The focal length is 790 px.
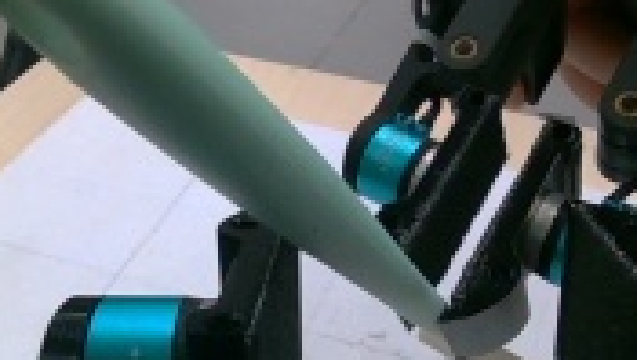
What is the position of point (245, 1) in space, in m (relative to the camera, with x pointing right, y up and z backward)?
(-0.189, 0.466, -2.124)

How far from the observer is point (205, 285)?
47.7cm

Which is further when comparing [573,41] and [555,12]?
[573,41]

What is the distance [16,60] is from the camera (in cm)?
143.9

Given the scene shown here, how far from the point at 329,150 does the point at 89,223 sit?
7.02 inches

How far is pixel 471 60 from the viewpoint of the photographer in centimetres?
14.6

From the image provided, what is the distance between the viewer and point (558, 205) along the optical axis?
0.426 ft

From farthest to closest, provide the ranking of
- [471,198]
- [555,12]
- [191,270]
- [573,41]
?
1. [191,270]
2. [573,41]
3. [555,12]
4. [471,198]

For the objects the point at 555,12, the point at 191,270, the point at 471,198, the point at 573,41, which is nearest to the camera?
the point at 471,198

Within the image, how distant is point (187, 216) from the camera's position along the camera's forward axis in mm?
528

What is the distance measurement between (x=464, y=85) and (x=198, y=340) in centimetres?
8.9

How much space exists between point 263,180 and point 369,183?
0.082 m

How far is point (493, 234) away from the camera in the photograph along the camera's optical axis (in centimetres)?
12.9

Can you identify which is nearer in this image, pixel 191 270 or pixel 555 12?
pixel 555 12

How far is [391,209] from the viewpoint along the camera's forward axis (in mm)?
140

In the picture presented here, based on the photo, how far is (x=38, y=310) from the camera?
46.2 centimetres

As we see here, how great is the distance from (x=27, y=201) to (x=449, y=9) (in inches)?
17.12

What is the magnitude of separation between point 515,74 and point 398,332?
31.2cm

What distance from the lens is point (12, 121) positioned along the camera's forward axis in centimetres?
62.9

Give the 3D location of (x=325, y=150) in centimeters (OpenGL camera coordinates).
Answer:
(0.6, 2.1, -58.8)

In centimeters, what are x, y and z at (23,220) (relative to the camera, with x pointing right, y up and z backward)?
(-19.2, -2.7, -52.4)

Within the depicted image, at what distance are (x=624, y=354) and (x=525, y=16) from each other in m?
0.087
